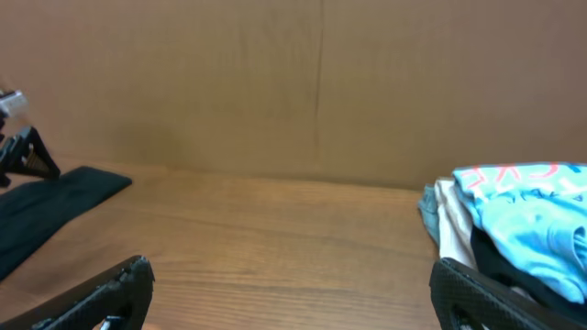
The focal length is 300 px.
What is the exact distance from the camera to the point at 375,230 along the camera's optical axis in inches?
21.61

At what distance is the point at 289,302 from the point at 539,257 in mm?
321

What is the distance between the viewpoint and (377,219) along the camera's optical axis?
57.0 centimetres

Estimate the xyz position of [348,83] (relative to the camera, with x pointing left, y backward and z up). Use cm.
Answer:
(-10.1, -52.5, 14.1)

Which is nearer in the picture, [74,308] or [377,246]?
[74,308]

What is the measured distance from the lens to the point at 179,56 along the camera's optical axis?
576 millimetres

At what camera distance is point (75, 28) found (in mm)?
593

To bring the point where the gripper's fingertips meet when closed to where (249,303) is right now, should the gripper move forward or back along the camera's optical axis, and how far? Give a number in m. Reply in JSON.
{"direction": "forward", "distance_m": 0.359}

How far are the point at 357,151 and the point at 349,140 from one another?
1.18 inches

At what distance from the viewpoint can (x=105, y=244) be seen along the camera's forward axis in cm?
58.5

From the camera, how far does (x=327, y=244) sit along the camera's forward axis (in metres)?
0.534

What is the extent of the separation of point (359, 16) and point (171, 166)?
0.580 m

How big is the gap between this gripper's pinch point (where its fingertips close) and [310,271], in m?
0.422

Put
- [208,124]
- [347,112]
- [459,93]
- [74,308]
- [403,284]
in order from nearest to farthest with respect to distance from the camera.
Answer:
1. [74,308]
2. [403,284]
3. [459,93]
4. [347,112]
5. [208,124]

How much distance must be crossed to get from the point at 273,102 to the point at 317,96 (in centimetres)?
9.0

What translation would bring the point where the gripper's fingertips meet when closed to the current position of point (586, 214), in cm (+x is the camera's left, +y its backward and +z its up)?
(-32.0, -22.5, -2.1)

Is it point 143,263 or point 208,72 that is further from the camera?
point 208,72

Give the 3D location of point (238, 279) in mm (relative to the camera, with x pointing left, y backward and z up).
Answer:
(86, -492, -192)

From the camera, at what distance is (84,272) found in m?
0.532

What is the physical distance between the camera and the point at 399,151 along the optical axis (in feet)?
1.923

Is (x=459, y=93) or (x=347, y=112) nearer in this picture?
(x=459, y=93)

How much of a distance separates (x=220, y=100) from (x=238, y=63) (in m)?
0.097

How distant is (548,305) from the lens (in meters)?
0.315

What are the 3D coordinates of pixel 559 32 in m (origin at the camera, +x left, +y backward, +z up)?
(-0.365, -0.400, 0.178)

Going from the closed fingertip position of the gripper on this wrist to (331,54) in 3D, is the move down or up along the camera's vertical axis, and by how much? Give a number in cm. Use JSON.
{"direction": "up", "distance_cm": 21.8}

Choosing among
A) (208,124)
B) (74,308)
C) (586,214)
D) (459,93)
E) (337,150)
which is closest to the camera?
(74,308)

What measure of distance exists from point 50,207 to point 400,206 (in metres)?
0.779
